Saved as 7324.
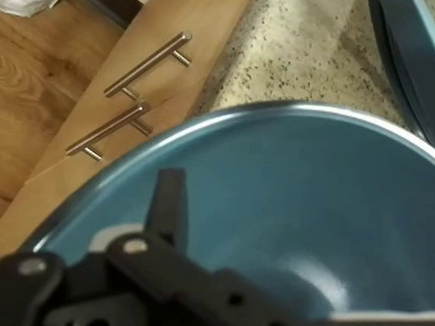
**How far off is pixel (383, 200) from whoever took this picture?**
Approximately 0.240 meters

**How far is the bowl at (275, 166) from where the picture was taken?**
Approximately 0.218 meters

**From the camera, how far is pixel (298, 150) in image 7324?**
Approximately 0.218 meters

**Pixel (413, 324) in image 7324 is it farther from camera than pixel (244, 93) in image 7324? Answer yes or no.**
No

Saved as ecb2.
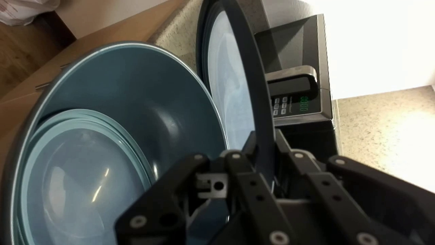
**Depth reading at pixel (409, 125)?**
Approximately 0.794 meters

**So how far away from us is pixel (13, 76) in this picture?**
Approximately 0.939 meters

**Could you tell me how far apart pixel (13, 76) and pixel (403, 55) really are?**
Approximately 1.393 meters

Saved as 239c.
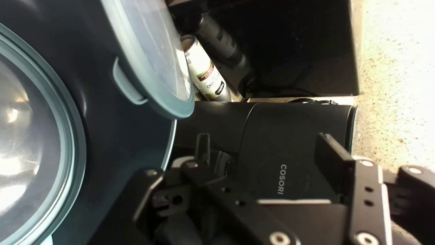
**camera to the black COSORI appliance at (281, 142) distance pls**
Approximately 0.317 meters

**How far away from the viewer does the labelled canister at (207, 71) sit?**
Approximately 0.442 meters

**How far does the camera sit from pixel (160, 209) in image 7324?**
Approximately 0.134 meters

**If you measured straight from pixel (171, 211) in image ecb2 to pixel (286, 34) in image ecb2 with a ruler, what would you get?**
Approximately 0.804 meters

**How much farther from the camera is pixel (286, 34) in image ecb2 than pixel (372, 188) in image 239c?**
0.698 meters

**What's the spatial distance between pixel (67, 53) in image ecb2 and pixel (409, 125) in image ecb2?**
Approximately 1.190 meters

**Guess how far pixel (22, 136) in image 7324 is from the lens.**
Approximately 0.878 meters

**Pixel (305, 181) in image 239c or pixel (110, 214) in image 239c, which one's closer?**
Pixel (110, 214) in image 239c

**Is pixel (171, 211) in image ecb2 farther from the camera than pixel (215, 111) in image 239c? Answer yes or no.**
No

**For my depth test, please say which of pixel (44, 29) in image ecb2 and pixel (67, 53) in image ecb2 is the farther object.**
Pixel (44, 29) in image ecb2

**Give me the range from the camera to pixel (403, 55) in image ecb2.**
Approximately 0.825 meters

